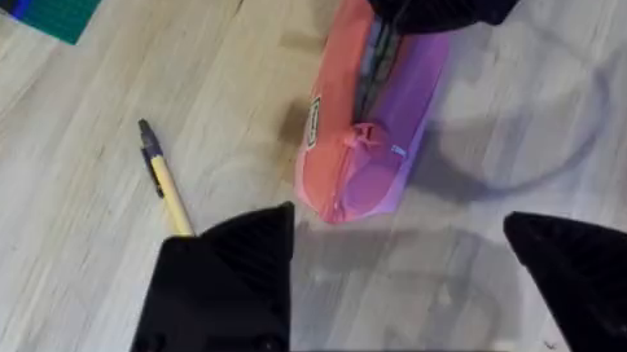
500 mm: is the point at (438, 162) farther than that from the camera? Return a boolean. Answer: false
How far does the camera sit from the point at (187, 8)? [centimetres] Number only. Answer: 40.3
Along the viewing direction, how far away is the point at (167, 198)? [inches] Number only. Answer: 14.3
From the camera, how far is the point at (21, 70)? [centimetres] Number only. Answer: 40.0
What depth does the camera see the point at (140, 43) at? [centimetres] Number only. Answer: 39.9
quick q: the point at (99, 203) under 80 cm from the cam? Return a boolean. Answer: true
